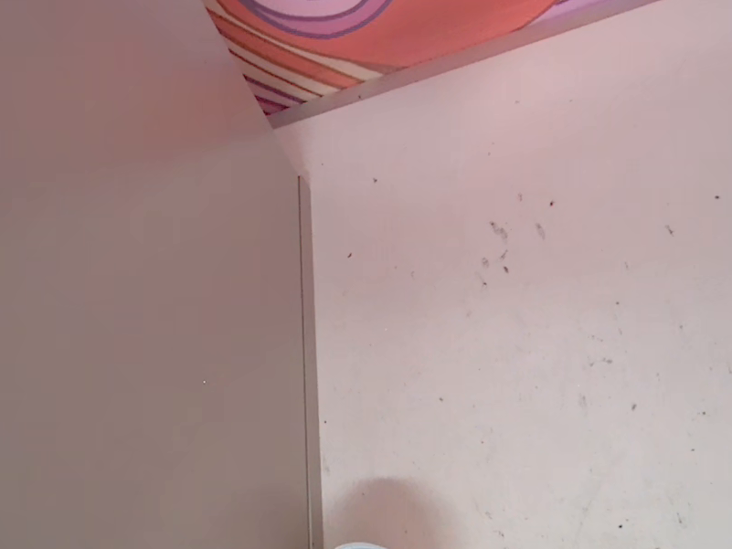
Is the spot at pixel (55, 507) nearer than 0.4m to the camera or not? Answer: Yes.
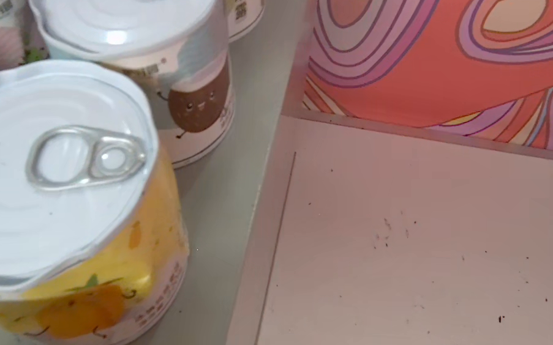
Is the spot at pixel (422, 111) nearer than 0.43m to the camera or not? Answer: No.
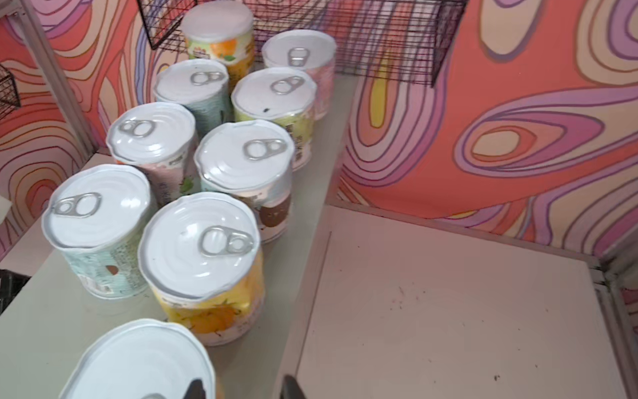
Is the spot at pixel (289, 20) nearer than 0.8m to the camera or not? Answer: Yes.
